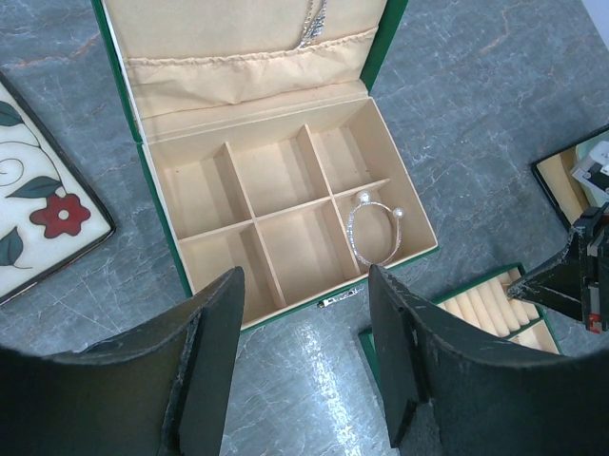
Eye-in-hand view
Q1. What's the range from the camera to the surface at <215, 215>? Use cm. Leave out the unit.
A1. 35

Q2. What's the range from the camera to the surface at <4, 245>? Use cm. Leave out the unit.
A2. 29

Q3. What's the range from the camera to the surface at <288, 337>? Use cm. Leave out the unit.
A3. 35

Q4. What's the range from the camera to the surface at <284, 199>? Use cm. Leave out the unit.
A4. 38

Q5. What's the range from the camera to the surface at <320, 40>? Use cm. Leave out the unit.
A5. 31

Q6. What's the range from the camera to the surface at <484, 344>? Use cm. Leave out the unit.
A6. 8

